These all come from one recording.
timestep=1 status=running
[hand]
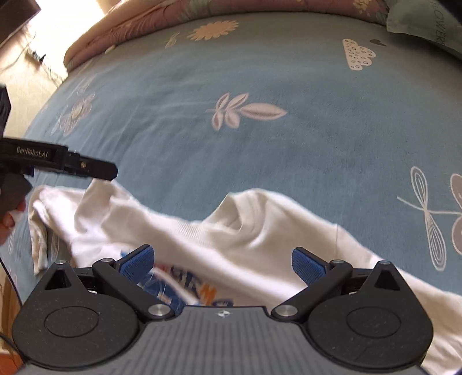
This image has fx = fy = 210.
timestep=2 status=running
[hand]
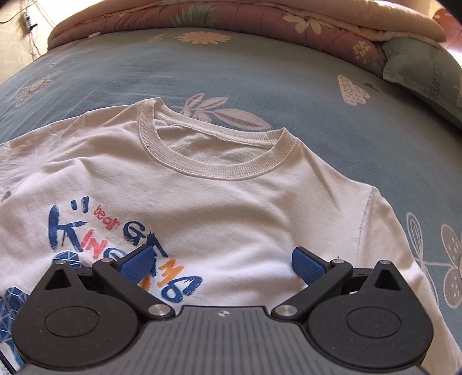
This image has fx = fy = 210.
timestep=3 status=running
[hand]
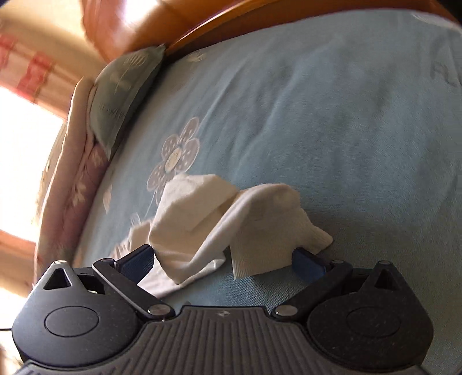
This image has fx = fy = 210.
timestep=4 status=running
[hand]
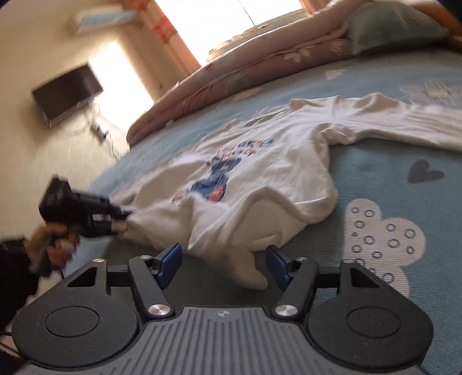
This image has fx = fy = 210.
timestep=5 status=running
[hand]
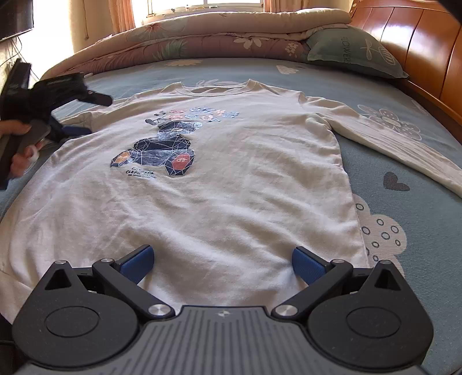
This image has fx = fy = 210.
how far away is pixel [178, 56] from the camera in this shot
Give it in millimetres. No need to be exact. 796 mm.
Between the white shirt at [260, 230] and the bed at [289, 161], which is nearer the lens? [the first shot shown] The white shirt.
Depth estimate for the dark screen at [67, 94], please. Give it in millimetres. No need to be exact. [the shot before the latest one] 1459 mm.
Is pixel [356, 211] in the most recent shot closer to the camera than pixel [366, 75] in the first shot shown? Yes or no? Yes.
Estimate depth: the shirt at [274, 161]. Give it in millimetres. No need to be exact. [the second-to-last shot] 281 mm.
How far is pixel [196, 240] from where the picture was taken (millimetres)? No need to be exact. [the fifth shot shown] 156 mm.
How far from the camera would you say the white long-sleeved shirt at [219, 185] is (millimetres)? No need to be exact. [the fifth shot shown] 200 mm.
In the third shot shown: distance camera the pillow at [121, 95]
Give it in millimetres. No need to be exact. 616 mm.
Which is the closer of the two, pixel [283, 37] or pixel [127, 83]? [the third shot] Pixel [283, 37].
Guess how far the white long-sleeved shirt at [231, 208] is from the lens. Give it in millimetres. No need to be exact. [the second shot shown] 164 mm.
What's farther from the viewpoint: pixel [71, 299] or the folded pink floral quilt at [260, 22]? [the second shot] The folded pink floral quilt at [260, 22].
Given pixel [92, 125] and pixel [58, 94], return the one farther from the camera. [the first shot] Pixel [58, 94].
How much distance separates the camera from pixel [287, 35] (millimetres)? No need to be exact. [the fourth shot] 694 mm.
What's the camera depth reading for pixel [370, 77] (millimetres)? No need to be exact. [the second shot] 397 mm.
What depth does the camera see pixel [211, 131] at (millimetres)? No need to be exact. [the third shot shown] 287 mm.
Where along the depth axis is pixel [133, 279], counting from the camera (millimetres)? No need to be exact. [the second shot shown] 99 mm.
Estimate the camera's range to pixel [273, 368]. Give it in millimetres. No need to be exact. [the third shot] 36 mm.
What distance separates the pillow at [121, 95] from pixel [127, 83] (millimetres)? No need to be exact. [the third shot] 48 mm.
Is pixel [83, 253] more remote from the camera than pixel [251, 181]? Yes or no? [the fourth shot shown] Yes.
